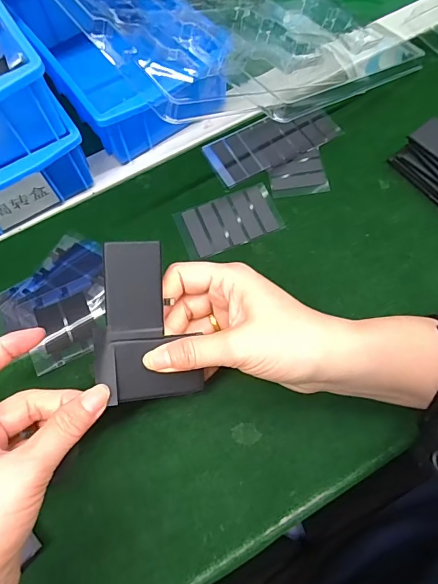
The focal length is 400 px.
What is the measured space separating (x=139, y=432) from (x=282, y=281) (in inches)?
6.16

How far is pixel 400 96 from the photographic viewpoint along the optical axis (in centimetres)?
39.3

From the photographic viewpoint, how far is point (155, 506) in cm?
27.2

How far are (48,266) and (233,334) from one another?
0.193m

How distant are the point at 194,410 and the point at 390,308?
0.169 metres

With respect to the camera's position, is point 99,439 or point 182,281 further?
point 99,439

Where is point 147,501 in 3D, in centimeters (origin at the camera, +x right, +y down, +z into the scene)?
(-4.7, 13.8, 27.3)

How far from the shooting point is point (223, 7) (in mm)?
357

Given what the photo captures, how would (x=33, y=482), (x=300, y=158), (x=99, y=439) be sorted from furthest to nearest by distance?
(x=300, y=158) > (x=99, y=439) > (x=33, y=482)

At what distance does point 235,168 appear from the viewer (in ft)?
1.205

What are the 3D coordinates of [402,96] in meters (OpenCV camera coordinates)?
(0.180, -0.192, 0.393)

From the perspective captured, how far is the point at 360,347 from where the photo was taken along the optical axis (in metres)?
0.228

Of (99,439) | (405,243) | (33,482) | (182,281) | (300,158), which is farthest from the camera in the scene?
(300,158)

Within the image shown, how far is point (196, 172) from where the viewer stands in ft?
1.211

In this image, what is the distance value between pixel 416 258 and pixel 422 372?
0.132 metres

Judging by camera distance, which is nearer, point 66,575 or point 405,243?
point 66,575

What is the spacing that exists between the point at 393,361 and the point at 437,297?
0.121 m

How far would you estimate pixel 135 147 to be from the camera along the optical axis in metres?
0.358

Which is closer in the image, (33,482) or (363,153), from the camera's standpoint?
(33,482)

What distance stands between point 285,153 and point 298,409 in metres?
0.226

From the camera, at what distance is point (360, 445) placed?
0.923ft

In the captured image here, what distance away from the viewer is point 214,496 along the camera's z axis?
0.272m

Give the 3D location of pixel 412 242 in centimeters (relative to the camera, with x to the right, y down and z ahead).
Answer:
(15.9, -4.1, 33.3)
